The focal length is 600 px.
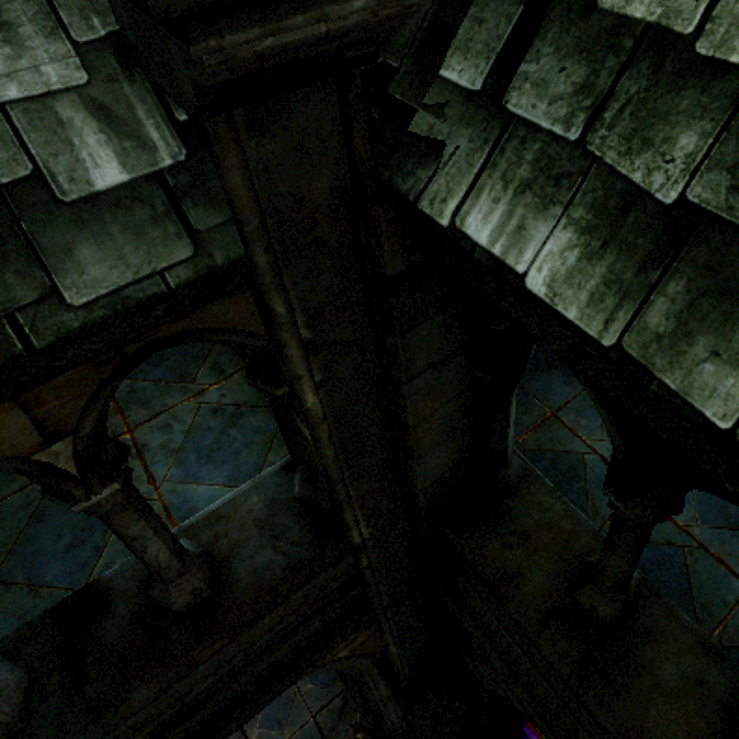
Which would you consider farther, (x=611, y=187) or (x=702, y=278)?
(x=611, y=187)

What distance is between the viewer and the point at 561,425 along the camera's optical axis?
5.13 metres

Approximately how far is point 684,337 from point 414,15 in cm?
156

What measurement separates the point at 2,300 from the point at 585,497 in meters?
4.14

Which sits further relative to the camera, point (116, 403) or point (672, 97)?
point (116, 403)

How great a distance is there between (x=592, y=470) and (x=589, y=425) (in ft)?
1.42

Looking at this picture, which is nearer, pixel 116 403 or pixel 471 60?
pixel 471 60

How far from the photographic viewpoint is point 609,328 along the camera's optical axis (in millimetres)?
1506

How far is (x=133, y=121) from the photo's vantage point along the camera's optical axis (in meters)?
1.92

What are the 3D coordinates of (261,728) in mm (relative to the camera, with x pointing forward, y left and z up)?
(9081, 1340, -4741)

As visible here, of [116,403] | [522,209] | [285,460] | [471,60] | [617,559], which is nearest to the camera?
[522,209]

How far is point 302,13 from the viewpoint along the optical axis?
1.29 metres

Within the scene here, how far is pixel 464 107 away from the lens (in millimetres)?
1883

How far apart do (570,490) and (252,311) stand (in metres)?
3.21

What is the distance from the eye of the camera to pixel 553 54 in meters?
1.63

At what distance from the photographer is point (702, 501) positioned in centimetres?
451

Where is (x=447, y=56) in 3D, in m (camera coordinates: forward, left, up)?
(1.93, -0.27, 1.09)

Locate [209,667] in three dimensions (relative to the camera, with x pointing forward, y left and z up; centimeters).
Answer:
(415, 93, -179)

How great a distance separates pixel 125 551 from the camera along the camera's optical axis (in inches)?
202

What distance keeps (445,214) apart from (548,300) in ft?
1.61

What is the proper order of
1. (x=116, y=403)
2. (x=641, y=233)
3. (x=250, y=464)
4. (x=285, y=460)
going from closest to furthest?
(x=641, y=233)
(x=285, y=460)
(x=250, y=464)
(x=116, y=403)

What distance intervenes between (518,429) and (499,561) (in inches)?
67.1

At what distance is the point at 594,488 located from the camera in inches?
186
